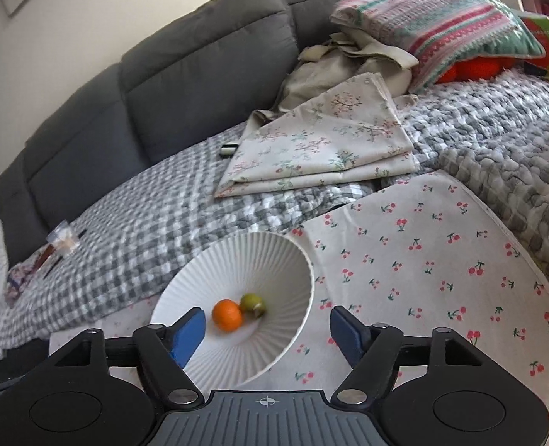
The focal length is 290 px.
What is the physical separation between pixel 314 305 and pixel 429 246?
14.1cm

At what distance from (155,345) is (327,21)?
2.966ft

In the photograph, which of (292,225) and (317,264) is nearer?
(317,264)

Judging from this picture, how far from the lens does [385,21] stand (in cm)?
43.4

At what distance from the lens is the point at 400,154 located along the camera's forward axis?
36.9 centimetres

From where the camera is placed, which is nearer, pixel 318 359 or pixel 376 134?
pixel 318 359

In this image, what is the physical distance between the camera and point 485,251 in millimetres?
227

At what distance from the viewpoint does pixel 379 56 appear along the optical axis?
0.438 m

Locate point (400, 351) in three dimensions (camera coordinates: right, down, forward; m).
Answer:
(0.038, 0.038, 0.075)

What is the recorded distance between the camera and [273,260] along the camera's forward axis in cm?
34.2

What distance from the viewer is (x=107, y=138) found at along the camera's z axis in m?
0.835

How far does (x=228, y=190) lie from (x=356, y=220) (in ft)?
0.654

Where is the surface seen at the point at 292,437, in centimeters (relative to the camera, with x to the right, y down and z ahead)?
(0.4, 4.0, 4.3)

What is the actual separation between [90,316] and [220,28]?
0.821m

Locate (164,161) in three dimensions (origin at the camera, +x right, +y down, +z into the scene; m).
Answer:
(-0.331, -0.190, 0.817)

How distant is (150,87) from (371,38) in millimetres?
668

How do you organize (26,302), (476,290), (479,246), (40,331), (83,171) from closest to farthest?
(476,290), (479,246), (40,331), (26,302), (83,171)

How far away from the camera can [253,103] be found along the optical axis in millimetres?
761

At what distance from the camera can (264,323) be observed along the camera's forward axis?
0.300 meters

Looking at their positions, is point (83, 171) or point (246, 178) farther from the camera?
point (83, 171)

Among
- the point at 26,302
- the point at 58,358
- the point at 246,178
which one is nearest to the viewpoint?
the point at 58,358

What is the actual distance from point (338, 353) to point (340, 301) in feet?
0.196

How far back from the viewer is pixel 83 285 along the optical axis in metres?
0.461
